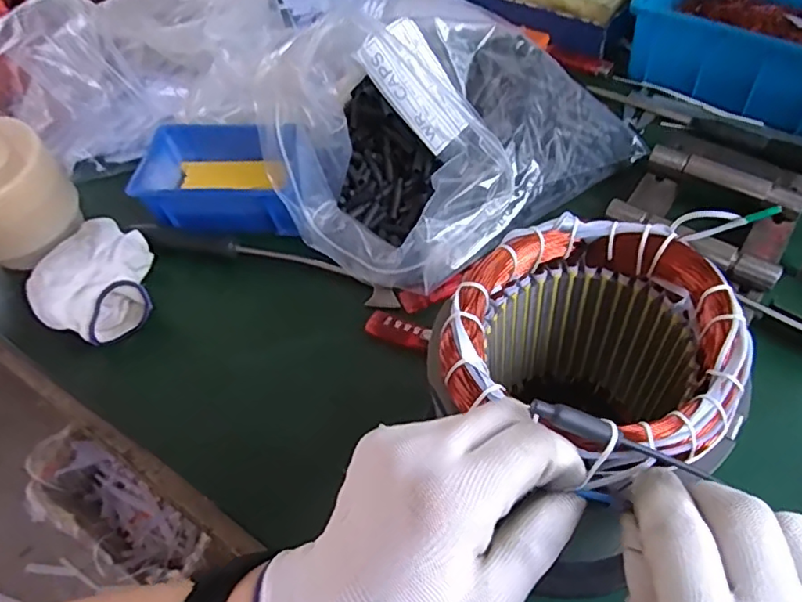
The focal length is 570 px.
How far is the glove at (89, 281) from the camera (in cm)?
47.8
